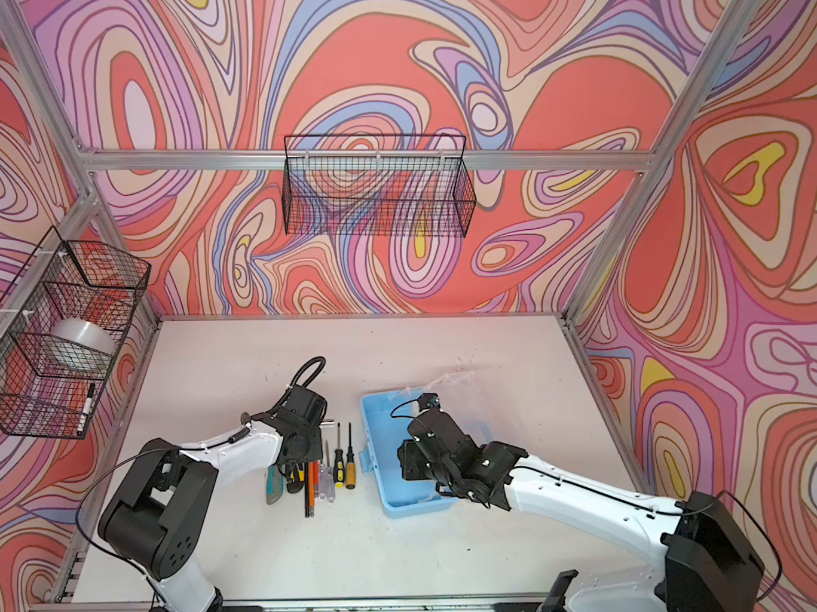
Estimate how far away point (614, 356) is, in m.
1.09
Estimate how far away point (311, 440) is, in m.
0.86
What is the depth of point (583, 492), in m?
0.51
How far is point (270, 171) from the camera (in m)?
0.97
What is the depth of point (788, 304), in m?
0.66
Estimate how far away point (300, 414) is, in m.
0.75
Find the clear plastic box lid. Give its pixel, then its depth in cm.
(470, 398), 95.8 cm
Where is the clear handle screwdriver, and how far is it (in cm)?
(327, 475), 92.5 cm
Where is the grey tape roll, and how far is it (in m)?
(76, 345), 0.707 m
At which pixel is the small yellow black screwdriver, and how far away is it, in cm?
(339, 454), 95.7 cm
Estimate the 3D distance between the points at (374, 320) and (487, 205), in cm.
42.4
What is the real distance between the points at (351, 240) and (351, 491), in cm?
60.8
